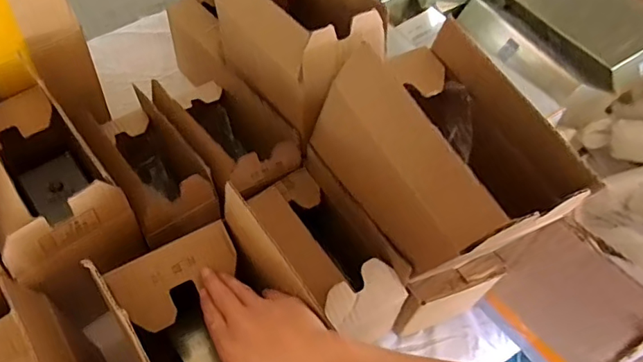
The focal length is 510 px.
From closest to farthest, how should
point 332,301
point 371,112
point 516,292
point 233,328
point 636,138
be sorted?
point 233,328, point 371,112, point 332,301, point 516,292, point 636,138

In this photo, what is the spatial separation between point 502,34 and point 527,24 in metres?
0.029

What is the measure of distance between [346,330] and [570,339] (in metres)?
0.210

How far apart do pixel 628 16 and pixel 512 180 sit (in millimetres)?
287

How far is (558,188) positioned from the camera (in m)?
0.422

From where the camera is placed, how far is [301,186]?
0.563 m

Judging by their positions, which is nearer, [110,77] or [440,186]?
[440,186]

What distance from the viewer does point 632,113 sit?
71.5cm

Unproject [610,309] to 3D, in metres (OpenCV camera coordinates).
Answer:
(0.225, 0.105, 0.460)

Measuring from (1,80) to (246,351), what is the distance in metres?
0.443

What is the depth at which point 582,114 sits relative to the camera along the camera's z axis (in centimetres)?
64.3

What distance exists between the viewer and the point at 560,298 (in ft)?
1.639

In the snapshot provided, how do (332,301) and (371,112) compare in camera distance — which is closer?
(371,112)

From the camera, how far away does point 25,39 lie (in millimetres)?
527

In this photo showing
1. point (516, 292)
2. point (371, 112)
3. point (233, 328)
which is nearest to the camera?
point (233, 328)

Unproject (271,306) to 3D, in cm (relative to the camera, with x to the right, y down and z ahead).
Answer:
(-4.1, 9.8, 38.8)

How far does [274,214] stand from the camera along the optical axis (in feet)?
1.760

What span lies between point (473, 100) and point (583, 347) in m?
0.254

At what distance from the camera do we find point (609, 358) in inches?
19.54

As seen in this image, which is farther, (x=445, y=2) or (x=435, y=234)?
(x=445, y=2)

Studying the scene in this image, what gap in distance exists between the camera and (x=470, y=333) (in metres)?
0.622

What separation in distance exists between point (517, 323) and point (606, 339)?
10.9 cm

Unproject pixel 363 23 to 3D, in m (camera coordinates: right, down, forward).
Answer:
(0.033, -0.144, 0.484)
